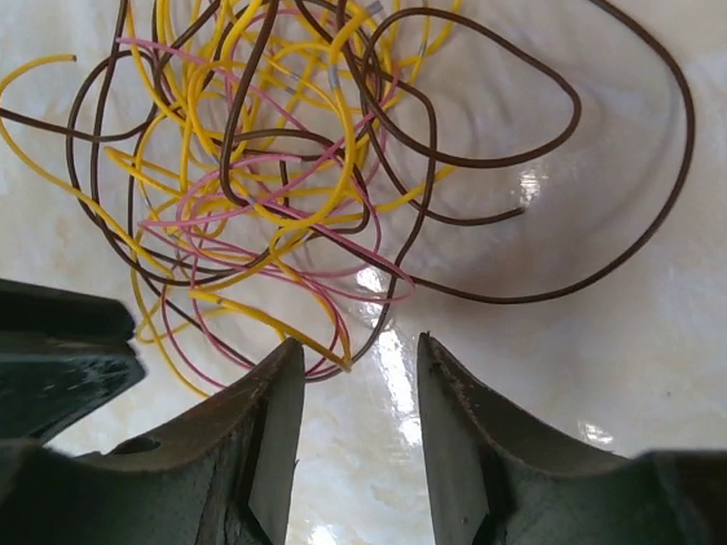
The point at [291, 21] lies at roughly 16.2 centimetres from the camera.
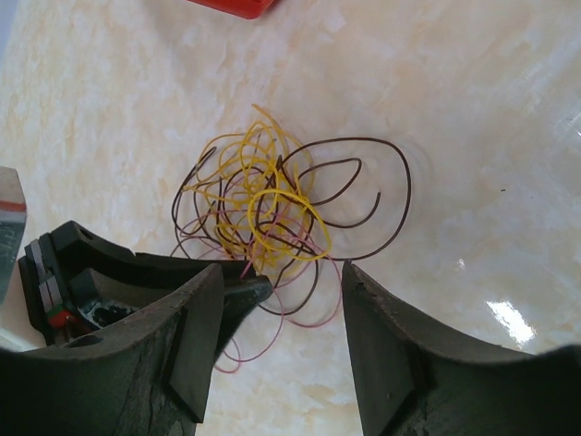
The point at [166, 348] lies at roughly 7.7 centimetres from the camera.
